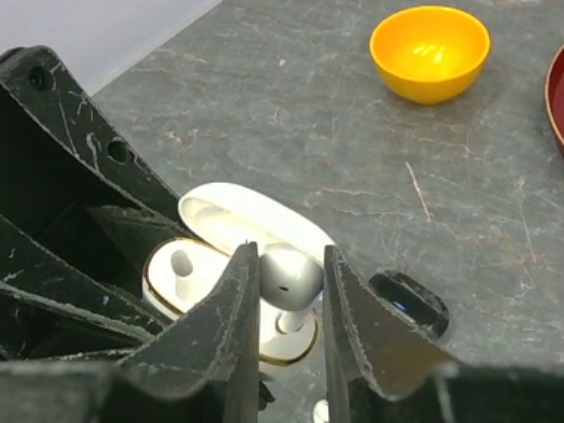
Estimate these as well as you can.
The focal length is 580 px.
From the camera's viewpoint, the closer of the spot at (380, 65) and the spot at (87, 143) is the spot at (87, 143).
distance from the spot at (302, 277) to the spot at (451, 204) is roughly 365 millimetres
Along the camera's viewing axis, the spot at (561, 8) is 618 millimetres out.
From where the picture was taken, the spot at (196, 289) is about 163 millimetres away.
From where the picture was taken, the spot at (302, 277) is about 155 millimetres away.
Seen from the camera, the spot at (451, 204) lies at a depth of 491 millimetres.
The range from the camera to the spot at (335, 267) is 126 millimetres.
